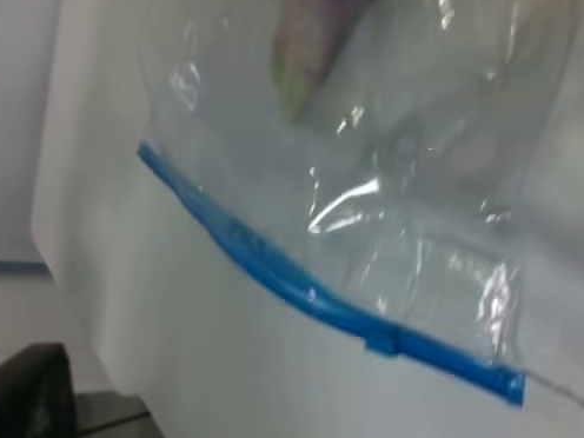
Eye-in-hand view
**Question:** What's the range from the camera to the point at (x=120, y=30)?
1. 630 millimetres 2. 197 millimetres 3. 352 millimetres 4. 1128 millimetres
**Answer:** 1. 630 millimetres

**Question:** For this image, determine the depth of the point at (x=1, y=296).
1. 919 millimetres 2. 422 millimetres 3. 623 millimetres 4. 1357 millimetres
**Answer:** 4. 1357 millimetres

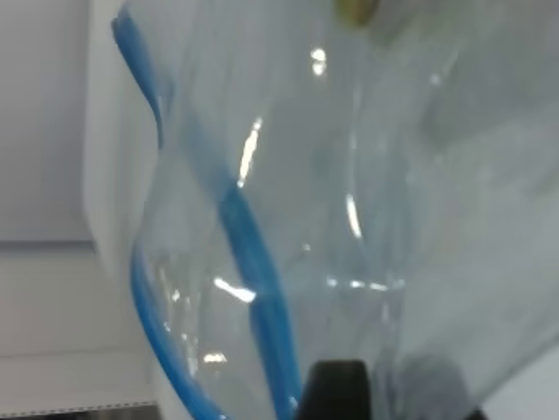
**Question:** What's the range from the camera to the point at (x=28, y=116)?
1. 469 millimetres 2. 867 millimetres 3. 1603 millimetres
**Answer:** 2. 867 millimetres

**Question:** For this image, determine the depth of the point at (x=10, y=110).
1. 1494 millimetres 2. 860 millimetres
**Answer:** 2. 860 millimetres

